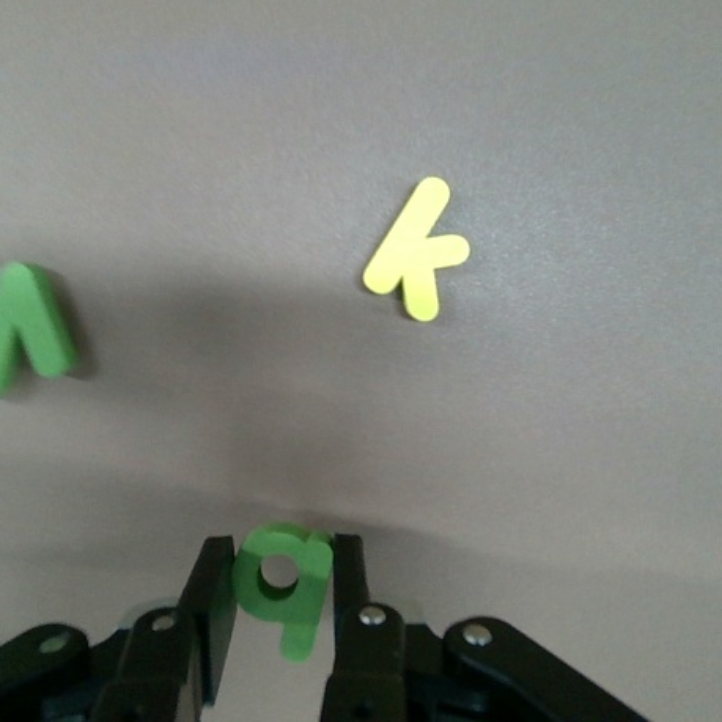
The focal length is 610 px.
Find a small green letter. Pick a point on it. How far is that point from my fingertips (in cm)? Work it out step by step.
Where the fingertips would meet: at (282, 568), depth ≈ 16.4 cm
Small green letter: at (296, 604), depth ≈ 15.0 cm
Ahead = object depth − fingertip depth = 15.0 − 16.4 = -1.4 cm
Right of the fingertips ≈ 0.4 cm
Down from the fingertips ≈ 0.4 cm
Distance = √(ahead² + right² + down²) = √((-1.4)² + 0.4² + 0.4²) = 1.5 cm
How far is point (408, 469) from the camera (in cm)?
16.9
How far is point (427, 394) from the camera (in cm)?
16.7
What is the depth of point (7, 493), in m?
0.172
